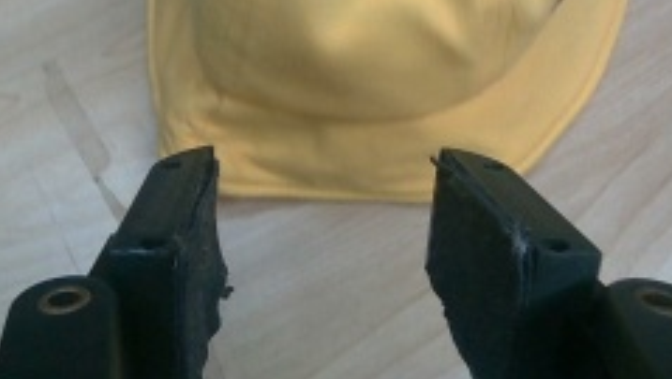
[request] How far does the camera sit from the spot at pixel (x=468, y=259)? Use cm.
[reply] approximately 9.3 centimetres
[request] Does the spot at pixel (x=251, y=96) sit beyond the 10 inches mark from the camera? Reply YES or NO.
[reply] NO
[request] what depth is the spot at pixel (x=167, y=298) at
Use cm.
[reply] approximately 7.6 centimetres
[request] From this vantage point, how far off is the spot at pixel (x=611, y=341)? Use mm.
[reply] approximately 71 millimetres
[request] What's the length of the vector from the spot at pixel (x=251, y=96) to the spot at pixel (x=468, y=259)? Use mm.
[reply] approximately 108 millimetres
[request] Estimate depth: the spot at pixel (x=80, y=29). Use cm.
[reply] approximately 24.3 centimetres
